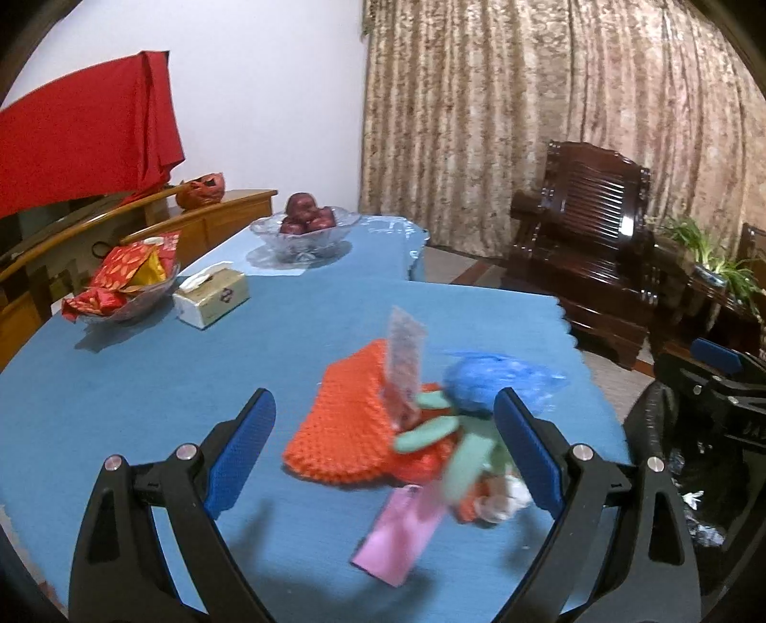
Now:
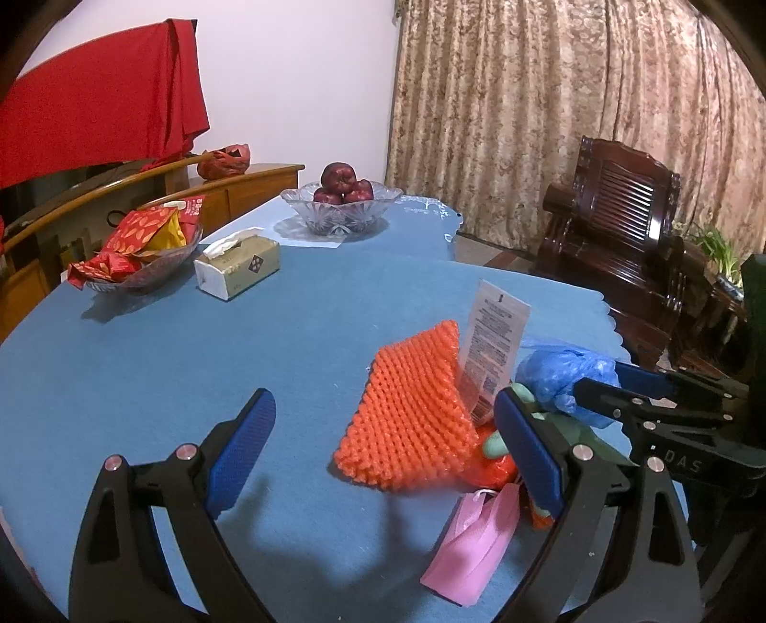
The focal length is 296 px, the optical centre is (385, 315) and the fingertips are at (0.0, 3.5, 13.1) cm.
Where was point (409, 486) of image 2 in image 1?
[345, 480]
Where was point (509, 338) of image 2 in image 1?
[417, 353]
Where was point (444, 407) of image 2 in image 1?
[370, 413]
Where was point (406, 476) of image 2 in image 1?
[341, 471]
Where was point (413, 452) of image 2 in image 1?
[347, 452]
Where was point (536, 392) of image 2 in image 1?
[456, 397]
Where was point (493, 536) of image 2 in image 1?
[416, 525]
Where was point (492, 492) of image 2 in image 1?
[418, 487]
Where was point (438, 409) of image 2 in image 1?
[367, 415]
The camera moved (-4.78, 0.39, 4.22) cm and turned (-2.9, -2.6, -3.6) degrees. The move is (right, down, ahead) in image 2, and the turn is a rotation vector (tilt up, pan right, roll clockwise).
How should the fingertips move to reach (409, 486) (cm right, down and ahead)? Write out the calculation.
In image 1: (345, 480)
Lens distortion: too large to triangulate
Depth ≈ 17.6 cm
Right of the camera ≈ 1.6 cm
Down from the camera ≈ 11.6 cm
Offset = (right, down, depth) - fingertips = (1.6, 11.6, 17.6) - (0.0, 3.5, 13.1) = (1.6, 8.1, 4.5) cm
If I closed now, would that point be between the fingertips? no
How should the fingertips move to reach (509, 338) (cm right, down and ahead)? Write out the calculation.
In image 1: (417, 353)
Lens distortion: too large to triangulate
Depth ≈ 17.0 cm
Right of the camera ≈ 7.6 cm
Down from the camera ≈ 1.4 cm
Offset = (right, down, depth) - fingertips = (7.6, 1.4, 17.0) - (0.0, 3.5, 13.1) = (7.6, -2.1, 3.9) cm
If I closed now, would that point be between the fingertips? no
